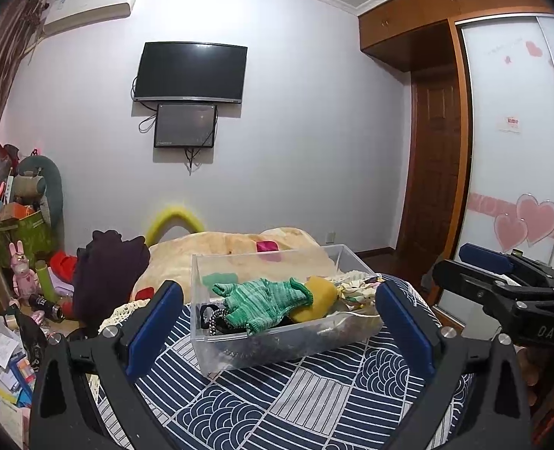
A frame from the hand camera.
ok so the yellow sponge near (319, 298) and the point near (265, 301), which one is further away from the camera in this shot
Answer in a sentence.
When the yellow sponge near (319, 298) and the point near (265, 301) are compared by camera distance, the farther is the yellow sponge.
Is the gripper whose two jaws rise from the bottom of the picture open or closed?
The gripper is open, with its two jaws spread apart.
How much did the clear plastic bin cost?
Can't tell from the photo
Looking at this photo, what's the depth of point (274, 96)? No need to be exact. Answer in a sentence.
In this image, the depth of point (274, 96) is roughly 5 feet.
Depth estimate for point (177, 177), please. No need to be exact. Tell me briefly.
The range from the camera to point (177, 177) is 5 feet.
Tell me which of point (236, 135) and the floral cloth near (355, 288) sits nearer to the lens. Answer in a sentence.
Of point (236, 135) and the floral cloth near (355, 288), the one in front from the camera's view is the floral cloth near (355, 288).
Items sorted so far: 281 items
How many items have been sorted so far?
So far, 281 items have been sorted.
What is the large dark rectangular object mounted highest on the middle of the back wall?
A flat-screen TV
